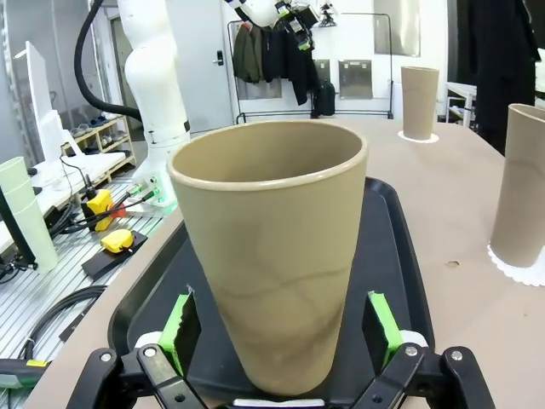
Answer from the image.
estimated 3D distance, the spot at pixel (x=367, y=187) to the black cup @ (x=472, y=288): black cup not found
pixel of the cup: (x=273, y=255)
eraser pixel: not in view
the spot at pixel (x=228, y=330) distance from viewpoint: 16.3 cm
